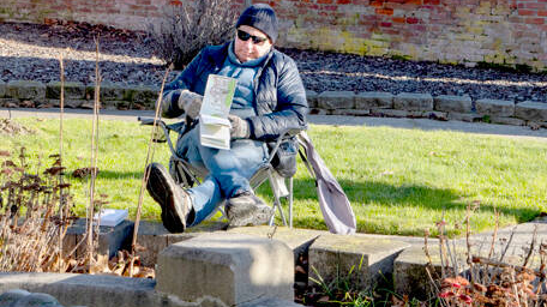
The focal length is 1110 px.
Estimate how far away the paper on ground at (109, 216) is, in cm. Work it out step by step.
Edges: (95, 216), (128, 217)
Real span ≈ 15.8 cm
Span in pixels = √((128 - 95)² + (217 - 216)²) = 33 px
Depth = focal length · real span / span in pixels = 1110 · 15.8 / 33 = 531.5 cm
